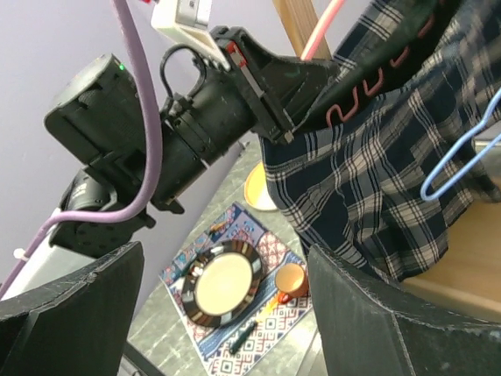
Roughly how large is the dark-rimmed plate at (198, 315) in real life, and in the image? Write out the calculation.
Real size ≈ 21.8 cm
Edge pixels: (203, 325), (238, 240)
Size in pixels = √((238 − 203)² + (325 − 240)²) = 92 px
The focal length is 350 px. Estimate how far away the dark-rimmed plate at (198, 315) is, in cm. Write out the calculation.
Depth = focal length × real size ÷ size in pixels = 350 × 21.8 ÷ 92 = 82.9 cm
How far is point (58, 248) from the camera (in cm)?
29.6
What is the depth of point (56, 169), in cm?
77.9
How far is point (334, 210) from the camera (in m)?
0.419
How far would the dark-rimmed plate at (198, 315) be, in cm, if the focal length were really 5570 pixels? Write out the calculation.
Depth = focal length × real size ÷ size in pixels = 5570 × 21.8 ÷ 92 = 1319.8 cm
